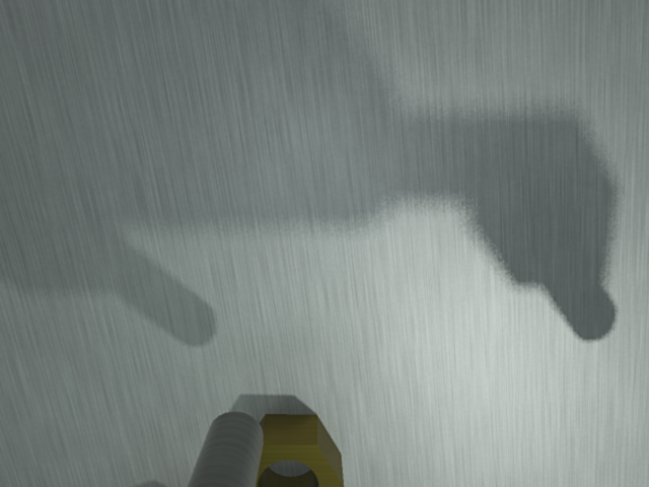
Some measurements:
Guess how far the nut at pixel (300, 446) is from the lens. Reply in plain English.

Measured from the camera, the nut at pixel (300, 446) is 11.9 cm away.

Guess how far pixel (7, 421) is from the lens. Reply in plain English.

Measured from the camera, pixel (7, 421) is 13.1 cm away.

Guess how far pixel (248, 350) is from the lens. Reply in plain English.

Measured from the camera, pixel (248, 350) is 12.8 cm away.

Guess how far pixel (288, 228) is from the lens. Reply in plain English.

Measured from the camera, pixel (288, 228) is 12.0 cm away.

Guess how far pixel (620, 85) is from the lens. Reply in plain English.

Measured from the camera, pixel (620, 85) is 11.4 cm away.

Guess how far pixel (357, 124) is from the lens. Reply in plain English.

Measured from the camera, pixel (357, 124) is 11.4 cm away.

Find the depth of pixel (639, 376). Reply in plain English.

The distance from the camera to pixel (639, 376) is 13.2 cm.

